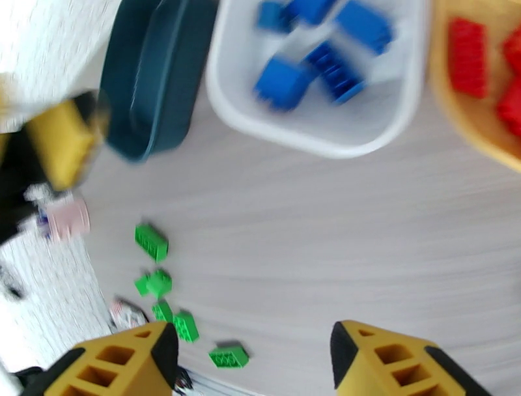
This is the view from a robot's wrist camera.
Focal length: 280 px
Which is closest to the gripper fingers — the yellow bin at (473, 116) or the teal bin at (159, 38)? The yellow bin
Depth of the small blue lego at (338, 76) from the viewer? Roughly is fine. ~19 cm
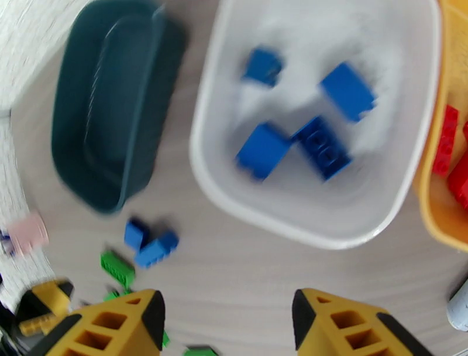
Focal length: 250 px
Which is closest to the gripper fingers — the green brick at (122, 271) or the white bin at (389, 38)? The white bin
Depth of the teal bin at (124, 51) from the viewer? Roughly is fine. ~26 cm
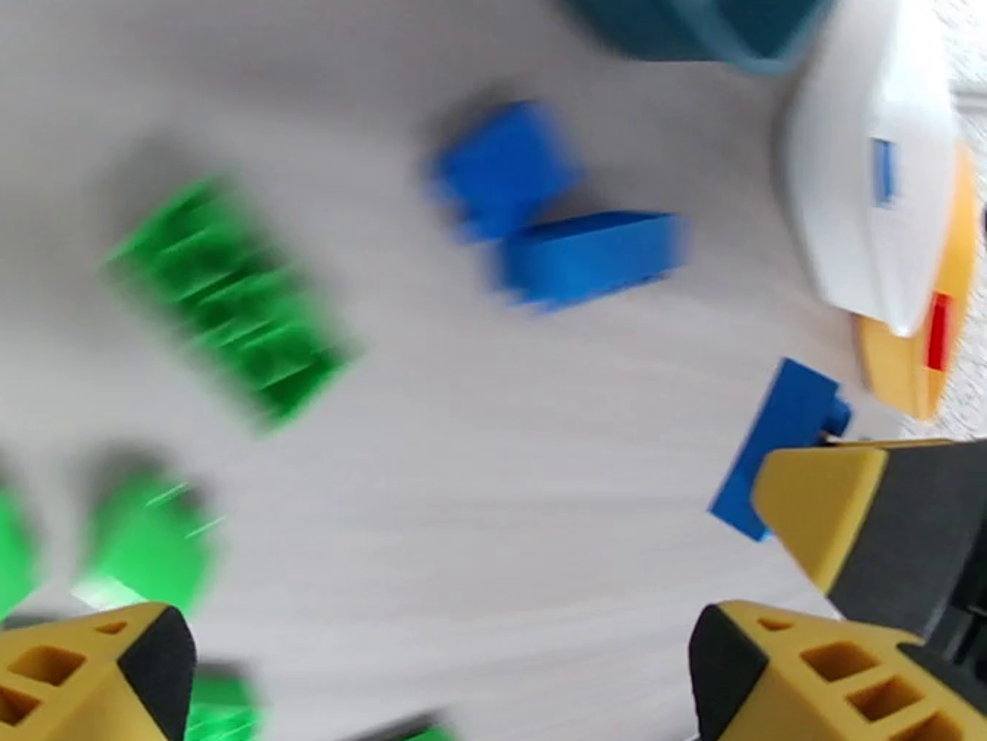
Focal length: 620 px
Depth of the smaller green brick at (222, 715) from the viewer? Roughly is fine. ~17 cm
